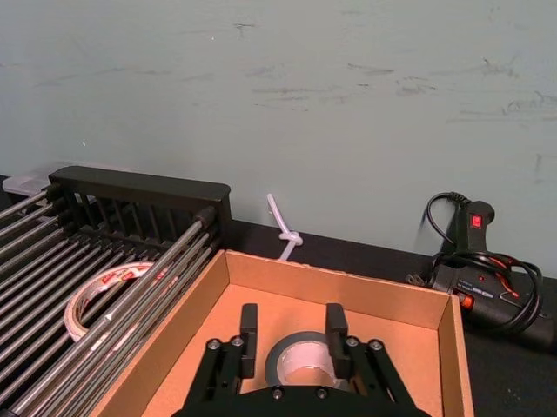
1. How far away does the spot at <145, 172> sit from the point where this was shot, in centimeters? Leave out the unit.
46.9
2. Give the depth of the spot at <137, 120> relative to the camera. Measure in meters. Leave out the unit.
0.429
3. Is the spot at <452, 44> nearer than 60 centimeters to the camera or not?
yes
